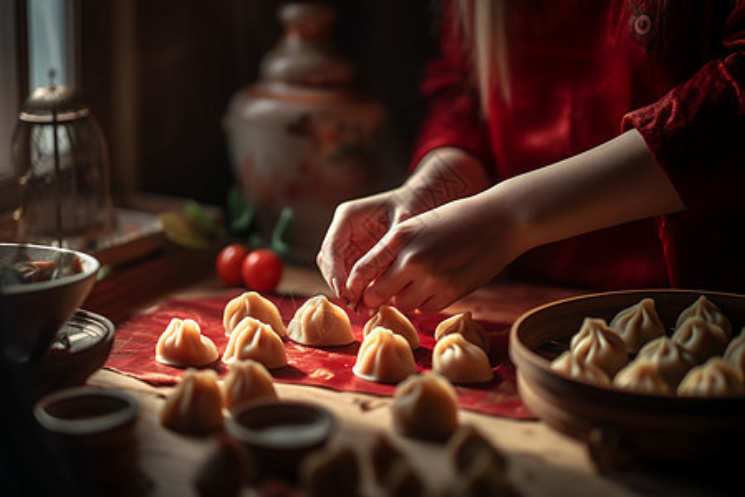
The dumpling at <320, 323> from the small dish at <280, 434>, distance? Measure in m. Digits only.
0.268
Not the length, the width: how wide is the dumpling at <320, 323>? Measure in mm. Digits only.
53
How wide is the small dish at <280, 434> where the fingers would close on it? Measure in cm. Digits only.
7.1
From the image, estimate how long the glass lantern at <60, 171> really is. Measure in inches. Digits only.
6.3
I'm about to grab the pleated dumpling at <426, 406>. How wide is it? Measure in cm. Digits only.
4.9
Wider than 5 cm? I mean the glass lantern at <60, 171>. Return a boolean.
True
